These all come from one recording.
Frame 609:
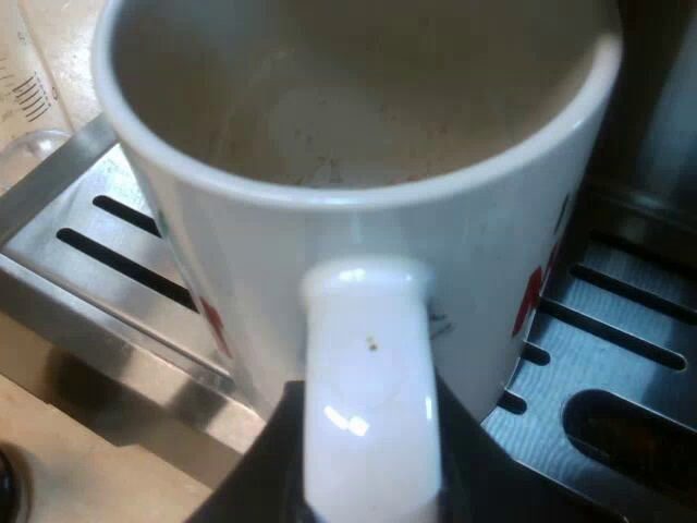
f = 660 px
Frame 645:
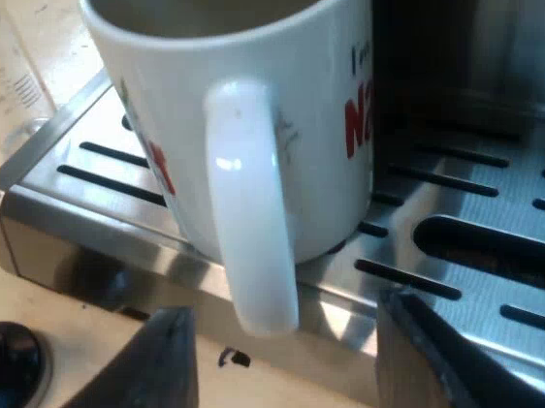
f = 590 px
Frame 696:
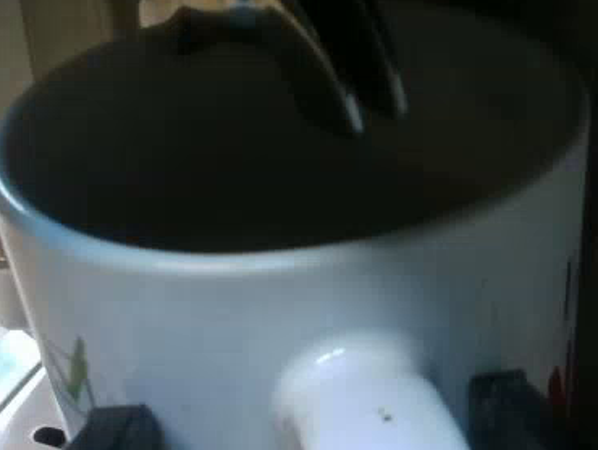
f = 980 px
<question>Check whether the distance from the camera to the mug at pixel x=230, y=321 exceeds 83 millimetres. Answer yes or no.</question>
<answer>Yes</answer>
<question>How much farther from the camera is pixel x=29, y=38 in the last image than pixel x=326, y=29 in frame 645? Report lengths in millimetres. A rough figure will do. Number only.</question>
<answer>48</answer>
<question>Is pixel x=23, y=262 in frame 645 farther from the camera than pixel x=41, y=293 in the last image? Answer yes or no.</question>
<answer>Yes</answer>
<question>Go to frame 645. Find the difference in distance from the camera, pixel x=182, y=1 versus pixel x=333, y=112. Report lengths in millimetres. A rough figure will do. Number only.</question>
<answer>43</answer>
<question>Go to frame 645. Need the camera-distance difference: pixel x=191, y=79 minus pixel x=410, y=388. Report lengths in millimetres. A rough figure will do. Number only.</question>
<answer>43</answer>
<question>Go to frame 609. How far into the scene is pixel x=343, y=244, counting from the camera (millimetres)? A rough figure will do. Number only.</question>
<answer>91</answer>
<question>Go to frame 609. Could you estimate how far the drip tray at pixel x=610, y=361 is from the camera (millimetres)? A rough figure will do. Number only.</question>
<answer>177</answer>
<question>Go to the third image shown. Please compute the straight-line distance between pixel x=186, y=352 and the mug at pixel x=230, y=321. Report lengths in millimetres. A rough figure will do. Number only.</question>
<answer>8</answer>
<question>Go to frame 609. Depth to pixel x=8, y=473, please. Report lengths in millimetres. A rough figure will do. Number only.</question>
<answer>211</answer>
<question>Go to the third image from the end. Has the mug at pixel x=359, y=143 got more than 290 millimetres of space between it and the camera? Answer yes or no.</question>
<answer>No</answer>
